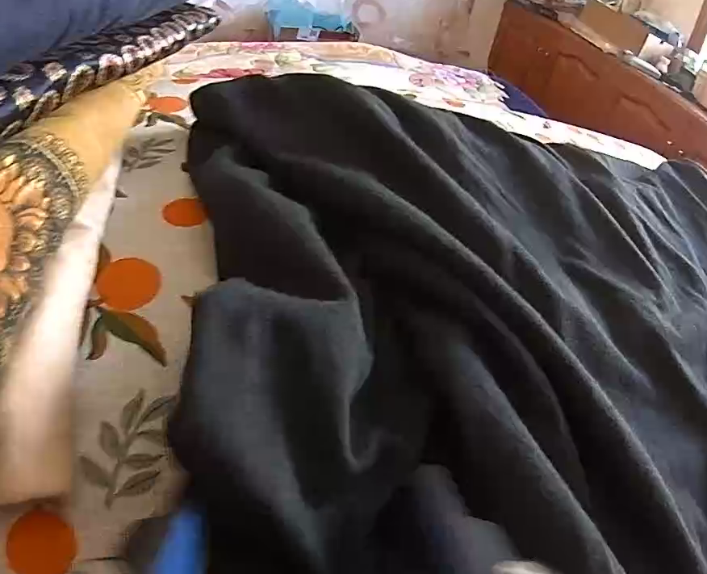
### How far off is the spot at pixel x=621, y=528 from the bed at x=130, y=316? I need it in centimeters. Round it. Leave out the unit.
17

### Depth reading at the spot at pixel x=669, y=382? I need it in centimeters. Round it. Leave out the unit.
18

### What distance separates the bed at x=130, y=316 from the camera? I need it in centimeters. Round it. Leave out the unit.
16

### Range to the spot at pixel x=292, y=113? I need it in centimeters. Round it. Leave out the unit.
23

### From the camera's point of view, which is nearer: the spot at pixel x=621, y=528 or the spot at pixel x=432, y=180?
spot at pixel x=621, y=528

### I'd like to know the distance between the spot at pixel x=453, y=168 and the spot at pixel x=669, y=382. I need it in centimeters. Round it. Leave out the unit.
14

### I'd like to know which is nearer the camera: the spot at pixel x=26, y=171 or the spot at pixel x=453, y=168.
spot at pixel x=26, y=171

